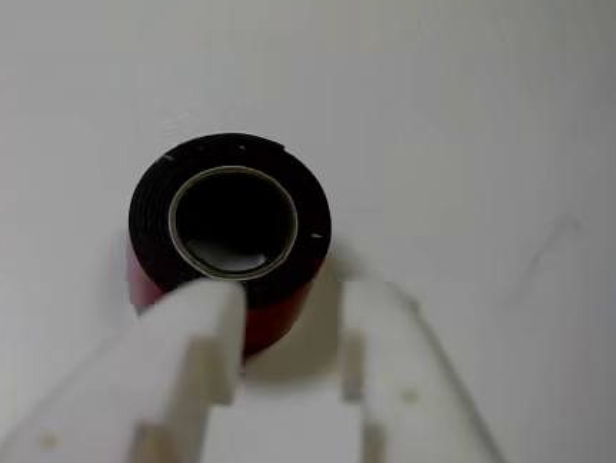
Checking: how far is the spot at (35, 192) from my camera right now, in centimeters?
19.1 cm
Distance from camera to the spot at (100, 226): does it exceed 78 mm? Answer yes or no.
Yes
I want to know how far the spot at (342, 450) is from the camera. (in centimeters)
19.0 cm
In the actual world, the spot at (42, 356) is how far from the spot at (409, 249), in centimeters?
21.0 cm
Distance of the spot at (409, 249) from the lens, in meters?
0.220 m
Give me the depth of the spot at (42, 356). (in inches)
6.9 in
